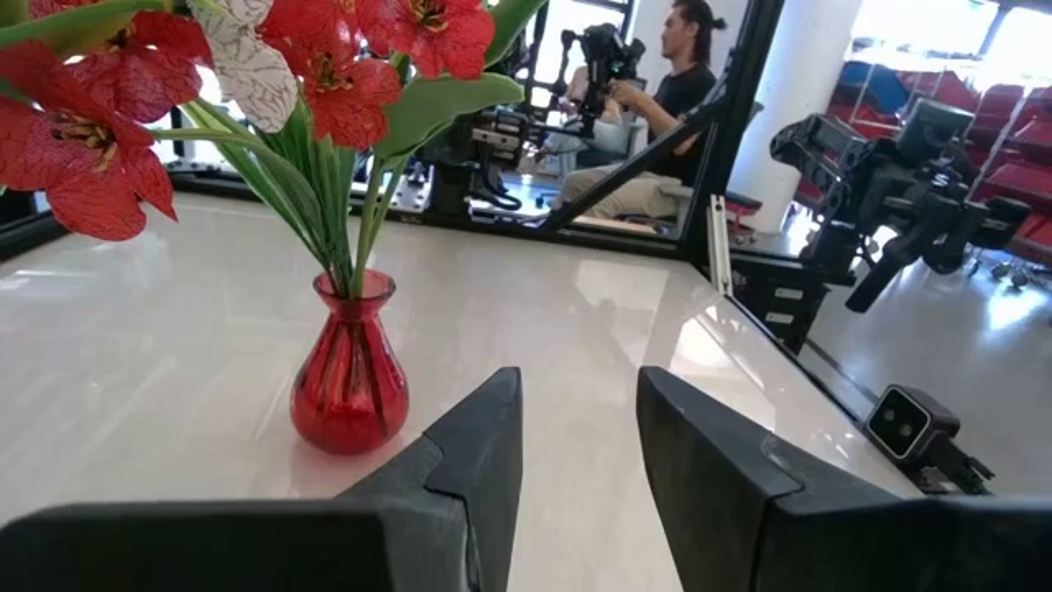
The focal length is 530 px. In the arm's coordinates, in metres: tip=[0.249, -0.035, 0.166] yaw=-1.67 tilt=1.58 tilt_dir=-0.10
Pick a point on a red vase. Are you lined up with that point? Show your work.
Red vase: pixel (349, 388)
Where the gripper would land if lowered straight down: below the picture
Offset right in the picture ≈ -0.096 m
Offset up in the picture ≈ 0.172 m
Picture right, in the arm's axes = (cos(yaw), sin(yaw)) = (cos(-1.67), sin(-1.67)) = (-0.099, -0.995)
Picture up, in the arm's axes = (-sin(yaw), cos(yaw)) = (0.995, -0.099)
Move = offset right × picture right + offset up × picture up = -0.096 × (-0.099, -0.995) + 0.172 × (0.995, -0.099) = (0.181, 0.078) m
Target = tip + move = (0.249, -0.035) + (0.181, 0.078) = (0.430, 0.043) m
Distance to move = √(0.181² + 0.078²) = 0.197 m
Lined up (within 0.02 m)? 0.197 ≥ 0.02, so no
